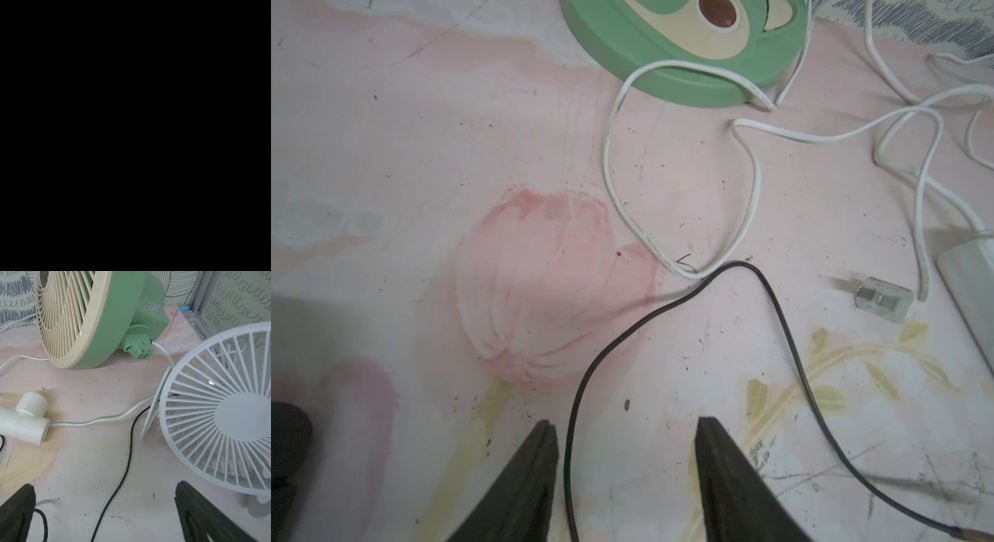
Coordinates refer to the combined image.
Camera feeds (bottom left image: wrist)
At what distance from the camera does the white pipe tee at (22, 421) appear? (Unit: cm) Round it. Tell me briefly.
The white pipe tee at (22, 421) is at a depth of 16 centimetres.
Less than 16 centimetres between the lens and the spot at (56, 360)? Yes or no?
no
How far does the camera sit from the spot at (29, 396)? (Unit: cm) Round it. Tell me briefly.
Looking through the camera, the spot at (29, 396) is about 18 centimetres away.
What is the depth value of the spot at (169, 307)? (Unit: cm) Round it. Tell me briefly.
From the viewpoint of this photo, the spot at (169, 307) is 41 centimetres away.
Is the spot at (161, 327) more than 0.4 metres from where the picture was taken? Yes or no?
no
